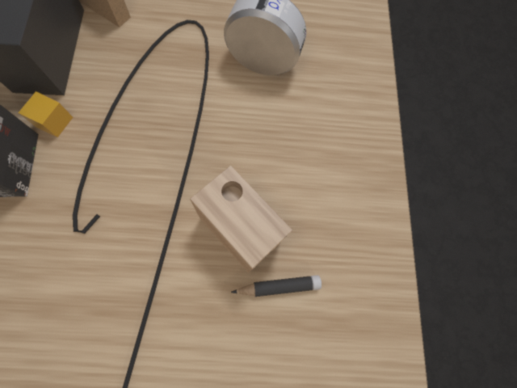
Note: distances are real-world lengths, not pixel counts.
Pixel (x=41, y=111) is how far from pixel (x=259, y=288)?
0.27 m
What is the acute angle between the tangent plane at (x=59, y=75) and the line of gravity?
0 degrees
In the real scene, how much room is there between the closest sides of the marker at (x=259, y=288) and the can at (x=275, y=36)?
0.22 m
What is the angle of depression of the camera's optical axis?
72 degrees
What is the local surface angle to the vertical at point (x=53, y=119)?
0 degrees
